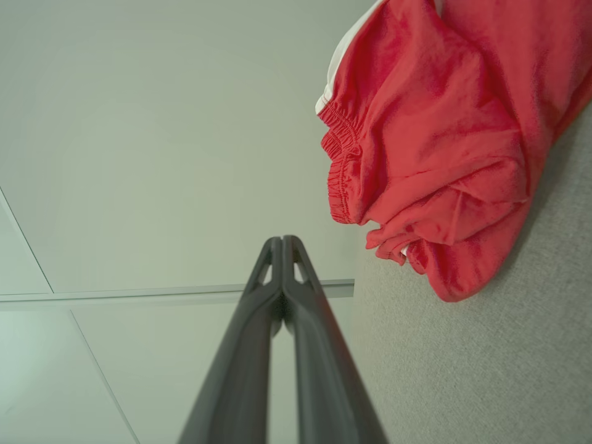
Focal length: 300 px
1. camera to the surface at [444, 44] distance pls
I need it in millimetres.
135 millimetres
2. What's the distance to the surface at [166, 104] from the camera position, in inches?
16.8 inches
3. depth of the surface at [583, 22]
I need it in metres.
0.097 metres
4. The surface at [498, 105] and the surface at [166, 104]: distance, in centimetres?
42.5 centimetres
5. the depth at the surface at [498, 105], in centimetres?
12.2 centimetres
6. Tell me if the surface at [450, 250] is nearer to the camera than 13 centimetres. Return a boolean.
false
